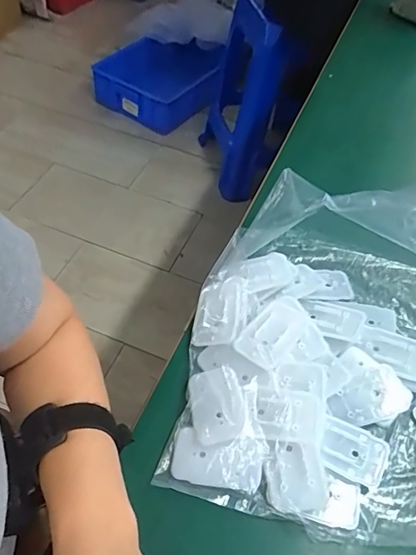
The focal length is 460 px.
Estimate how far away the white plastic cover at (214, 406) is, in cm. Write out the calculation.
Edge pixels: (217, 367), (217, 444)
True span ≈ 6.5 cm
Apparent span = 444 - 367 = 77 px
Distance = focal length · true span / apparent span = 460 · 6.5 / 77 = 38.8 cm
